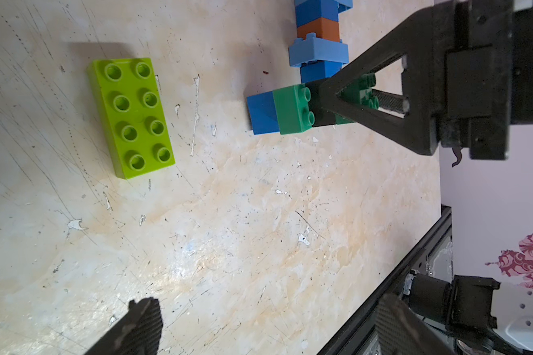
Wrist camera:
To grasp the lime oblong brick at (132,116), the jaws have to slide left.
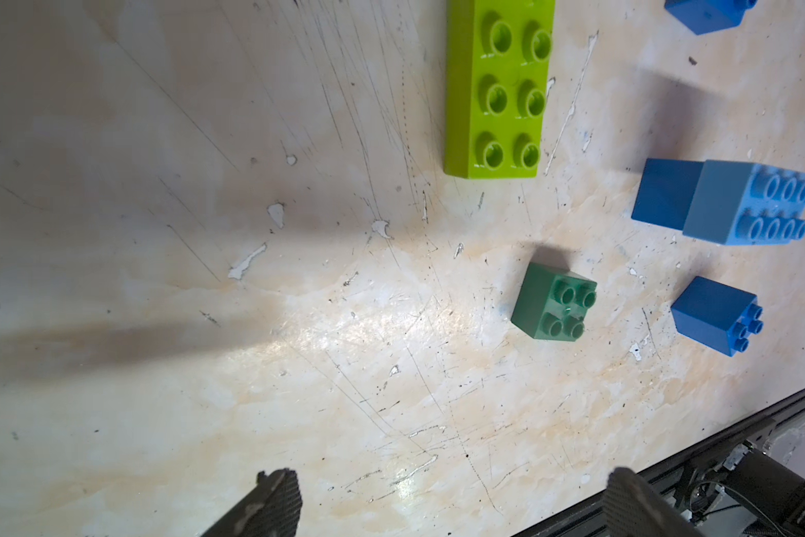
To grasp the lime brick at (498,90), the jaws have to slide right.
